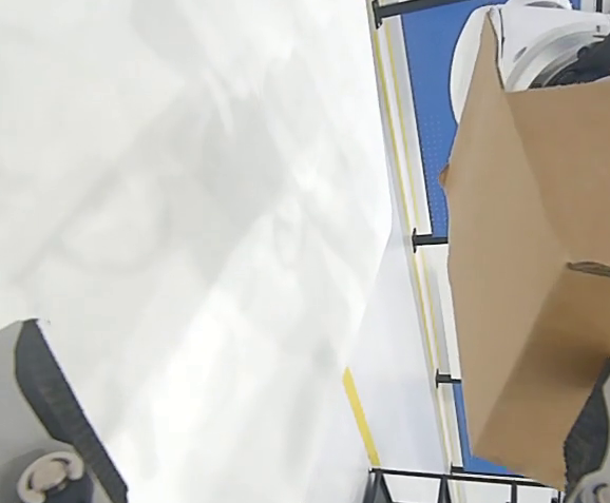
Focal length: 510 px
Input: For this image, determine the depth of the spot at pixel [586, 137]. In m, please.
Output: 0.137 metres.
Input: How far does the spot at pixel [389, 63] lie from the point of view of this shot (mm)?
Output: The depth is 3190 millimetres.
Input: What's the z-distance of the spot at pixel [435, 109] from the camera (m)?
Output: 3.228 metres from the camera.
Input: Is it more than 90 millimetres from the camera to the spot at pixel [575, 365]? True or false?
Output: True.
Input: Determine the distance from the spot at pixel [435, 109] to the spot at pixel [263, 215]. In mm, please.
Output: About 3092 millimetres, straight-line.
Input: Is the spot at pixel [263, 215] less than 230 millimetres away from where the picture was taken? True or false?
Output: False.
